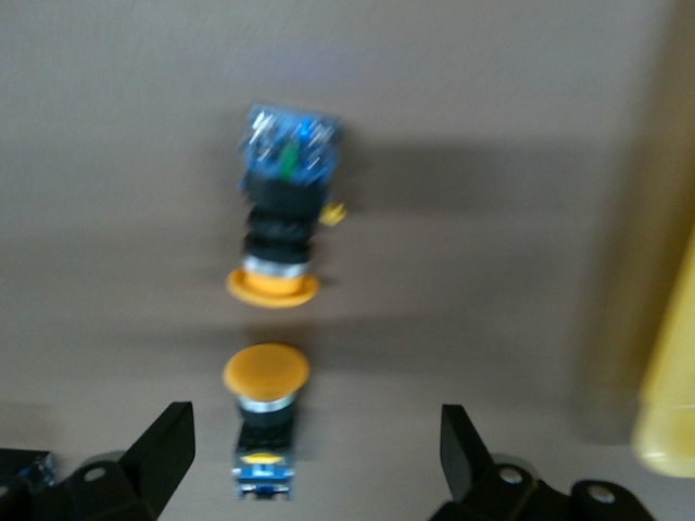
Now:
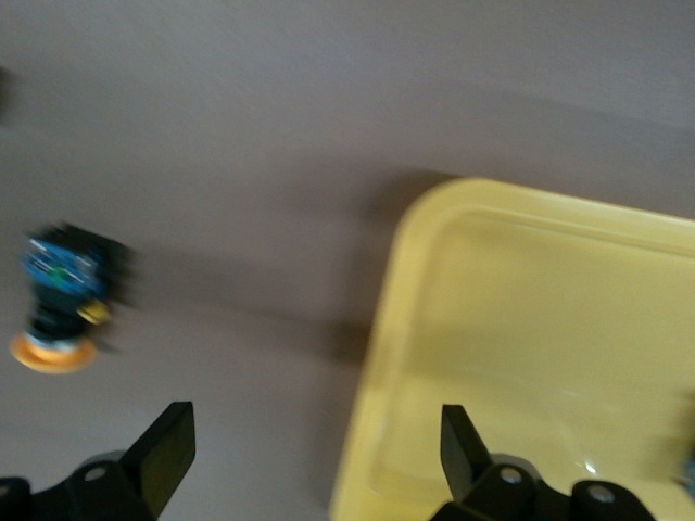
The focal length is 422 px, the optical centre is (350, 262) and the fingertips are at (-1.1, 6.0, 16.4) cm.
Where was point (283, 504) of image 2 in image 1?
[541, 447]
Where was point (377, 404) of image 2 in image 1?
out of view
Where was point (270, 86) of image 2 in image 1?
out of view
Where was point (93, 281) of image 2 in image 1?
[329, 163]
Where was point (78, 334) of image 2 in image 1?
[303, 252]
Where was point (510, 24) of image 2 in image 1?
out of view
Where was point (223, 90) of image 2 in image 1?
out of view
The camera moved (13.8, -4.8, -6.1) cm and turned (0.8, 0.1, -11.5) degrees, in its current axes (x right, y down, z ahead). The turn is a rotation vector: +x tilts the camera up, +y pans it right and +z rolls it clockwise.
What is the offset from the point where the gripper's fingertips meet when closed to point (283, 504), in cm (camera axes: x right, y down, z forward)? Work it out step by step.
Match in image 1: (541, 447)
Lens distortion: small
Corrected for the turn = (541, 447) rotated by (-0.8, -0.1, 11.5) degrees = (500, 489)
Shift in x = 500 - 283 = 217 px
Pixels from centre = 500 - 350 = 150 px
Depth = (focal length * move right - pixels from centre * move ahead) / shift = (422 * 13.8 - 150 * (-6.1)) / 217 = (5823.6 - (-915)) / 217 = 6738.6 / 217 = 31.1 cm
Right of the camera: about -4.9 cm
Down from the camera: about 18.1 cm
Offset = (right, down, depth) - fingertips = (-4.9, 18.1, 31.1) - (-1.1, 6.0, 16.4) = (-3.8, 12.1, 14.7) cm
Would closing now pinch that exact spot? no
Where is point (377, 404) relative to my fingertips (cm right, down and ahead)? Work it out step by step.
Match in image 1: out of view, so can't triangulate
Estimated depth: about 24.9 cm
Right of the camera = (x - centre x) * depth / focal length = (377 - 350) * 24.9 / 422 = 1.6 cm
Down from the camera = (y - centre y) * depth / focal length = (404 - 262) * 24.9 / 422 = 8.4 cm
Offset = (right, down, depth) - fingertips = (1.6, 8.4, 24.9) - (-1.1, 6.0, 16.4) = (2.7, 2.4, 8.5) cm
Would closing now pinch that exact spot? no
